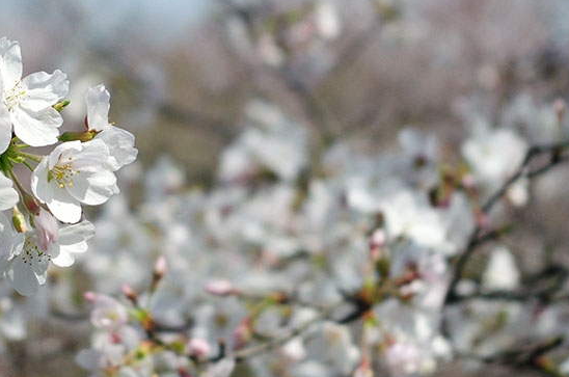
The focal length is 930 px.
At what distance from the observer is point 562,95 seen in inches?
159

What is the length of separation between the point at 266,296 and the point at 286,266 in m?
0.78

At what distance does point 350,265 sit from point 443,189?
0.34 meters

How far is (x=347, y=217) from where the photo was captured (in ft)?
8.50

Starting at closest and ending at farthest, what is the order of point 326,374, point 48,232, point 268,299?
1. point 48,232
2. point 268,299
3. point 326,374

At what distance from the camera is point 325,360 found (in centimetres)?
216

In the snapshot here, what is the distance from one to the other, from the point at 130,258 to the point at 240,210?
1.26 feet

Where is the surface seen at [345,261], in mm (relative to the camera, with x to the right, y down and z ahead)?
(151, 183, 2425)

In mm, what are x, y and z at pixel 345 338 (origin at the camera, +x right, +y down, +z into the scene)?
(124, 314, 2022)

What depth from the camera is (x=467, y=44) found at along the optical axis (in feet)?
33.1

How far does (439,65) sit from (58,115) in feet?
36.3

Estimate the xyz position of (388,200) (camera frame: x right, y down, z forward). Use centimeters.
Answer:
(23, 3, 212)

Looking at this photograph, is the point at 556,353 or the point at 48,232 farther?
the point at 556,353

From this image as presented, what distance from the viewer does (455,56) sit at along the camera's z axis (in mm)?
11121

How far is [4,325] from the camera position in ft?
7.52

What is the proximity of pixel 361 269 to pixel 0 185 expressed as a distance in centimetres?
136

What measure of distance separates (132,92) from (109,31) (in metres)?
6.27

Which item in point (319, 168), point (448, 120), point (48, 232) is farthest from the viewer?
point (448, 120)

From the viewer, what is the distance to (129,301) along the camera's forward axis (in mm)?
1791

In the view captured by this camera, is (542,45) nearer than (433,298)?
No

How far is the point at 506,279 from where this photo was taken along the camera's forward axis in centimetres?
252

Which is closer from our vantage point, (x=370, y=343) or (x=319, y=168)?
(x=370, y=343)

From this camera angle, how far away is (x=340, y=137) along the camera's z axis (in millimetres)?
3676
